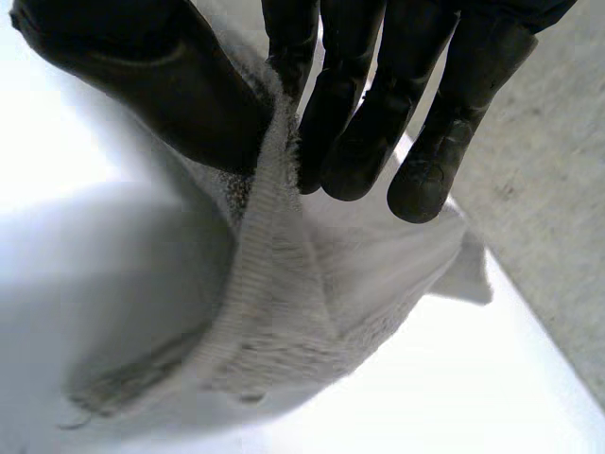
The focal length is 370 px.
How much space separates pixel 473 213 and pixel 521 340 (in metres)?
0.20

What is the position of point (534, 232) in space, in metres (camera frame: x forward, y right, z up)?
(0.546, 0.348, -0.012)

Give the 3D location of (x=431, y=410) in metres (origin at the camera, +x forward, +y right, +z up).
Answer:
(0.351, 0.126, -0.178)

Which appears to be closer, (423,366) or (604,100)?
(423,366)

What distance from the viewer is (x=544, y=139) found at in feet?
1.75

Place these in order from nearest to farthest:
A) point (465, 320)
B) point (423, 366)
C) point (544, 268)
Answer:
point (423, 366) < point (465, 320) < point (544, 268)

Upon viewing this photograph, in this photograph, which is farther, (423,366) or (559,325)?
(559,325)

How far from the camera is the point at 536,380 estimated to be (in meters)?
0.47

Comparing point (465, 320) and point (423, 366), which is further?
point (465, 320)

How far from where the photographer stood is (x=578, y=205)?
51.4 cm

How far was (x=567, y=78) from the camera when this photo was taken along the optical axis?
0.52 metres

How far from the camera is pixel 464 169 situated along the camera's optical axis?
60.2cm

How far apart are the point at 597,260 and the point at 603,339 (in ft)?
0.35

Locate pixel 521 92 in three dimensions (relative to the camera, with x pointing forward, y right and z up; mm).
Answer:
(550, 331, 196)

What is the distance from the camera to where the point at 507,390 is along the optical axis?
42.9 centimetres

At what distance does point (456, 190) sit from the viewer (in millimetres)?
610

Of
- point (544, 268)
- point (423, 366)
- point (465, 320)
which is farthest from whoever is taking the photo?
point (544, 268)

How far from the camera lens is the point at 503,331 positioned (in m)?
0.48

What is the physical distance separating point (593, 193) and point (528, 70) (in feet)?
0.65

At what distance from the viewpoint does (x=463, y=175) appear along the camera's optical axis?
1.978 ft

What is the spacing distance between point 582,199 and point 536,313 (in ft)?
0.58

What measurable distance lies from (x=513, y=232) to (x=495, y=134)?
153 millimetres

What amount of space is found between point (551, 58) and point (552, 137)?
4.45 inches
